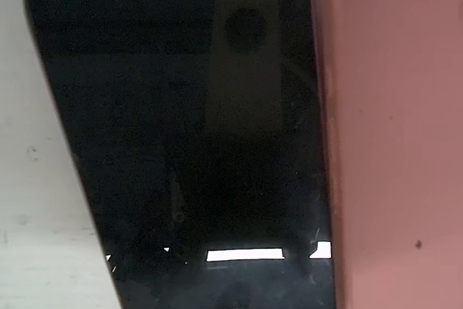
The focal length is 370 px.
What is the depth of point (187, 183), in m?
0.113
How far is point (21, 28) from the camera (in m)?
0.103
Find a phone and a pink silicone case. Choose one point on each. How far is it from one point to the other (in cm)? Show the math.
Phone: pixel (173, 28), depth: about 9.9 cm
Pink silicone case: pixel (456, 139), depth: about 11.4 cm
Gap in the image plane: about 8.7 cm
Depth gap = 11.4 - 9.9 = 1.5 cm
Straight-line distance = sqrt(gap in the image plane^2 + depth gap^2) = sqrt(8.7^2 + 1.5^2) = 8.8 cm
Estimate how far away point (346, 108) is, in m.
0.110
